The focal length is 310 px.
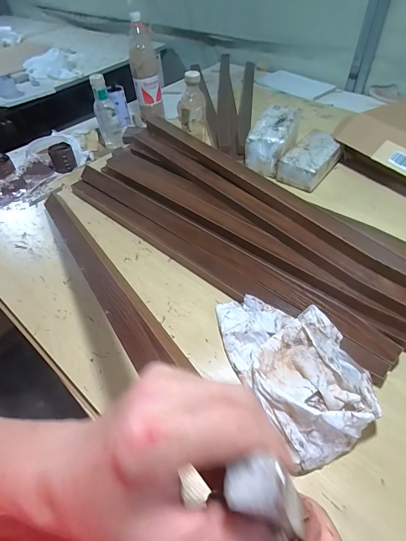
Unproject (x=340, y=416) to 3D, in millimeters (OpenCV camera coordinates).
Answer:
(169, 178, 377)

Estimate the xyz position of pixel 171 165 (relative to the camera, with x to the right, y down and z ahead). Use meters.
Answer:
(-0.080, -0.270, 0.794)

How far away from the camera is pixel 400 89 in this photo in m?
1.121

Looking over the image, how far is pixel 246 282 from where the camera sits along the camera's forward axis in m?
0.575

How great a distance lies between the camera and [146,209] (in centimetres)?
72.7

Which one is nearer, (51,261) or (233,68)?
(51,261)

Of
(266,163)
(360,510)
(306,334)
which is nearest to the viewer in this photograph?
(360,510)

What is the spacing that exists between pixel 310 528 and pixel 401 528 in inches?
11.48

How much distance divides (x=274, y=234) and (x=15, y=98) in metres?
1.285

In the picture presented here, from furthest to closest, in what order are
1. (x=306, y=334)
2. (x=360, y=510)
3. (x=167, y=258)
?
(x=167, y=258), (x=306, y=334), (x=360, y=510)

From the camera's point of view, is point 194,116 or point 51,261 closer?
point 51,261

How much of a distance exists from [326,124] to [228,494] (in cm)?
120.9

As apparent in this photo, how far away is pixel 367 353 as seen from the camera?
0.472m

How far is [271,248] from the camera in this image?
60.9 cm

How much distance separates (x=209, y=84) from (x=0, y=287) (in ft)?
3.983

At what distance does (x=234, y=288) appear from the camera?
1.870 ft

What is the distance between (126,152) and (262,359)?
71.2 centimetres

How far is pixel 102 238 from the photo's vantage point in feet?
2.256

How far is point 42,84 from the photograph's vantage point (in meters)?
1.375

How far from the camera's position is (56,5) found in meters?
1.889

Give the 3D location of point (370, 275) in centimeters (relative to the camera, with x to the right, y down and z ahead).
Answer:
(27.6, 0.8, 50.7)

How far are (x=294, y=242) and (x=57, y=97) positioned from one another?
4.423 feet

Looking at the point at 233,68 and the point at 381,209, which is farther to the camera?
the point at 233,68
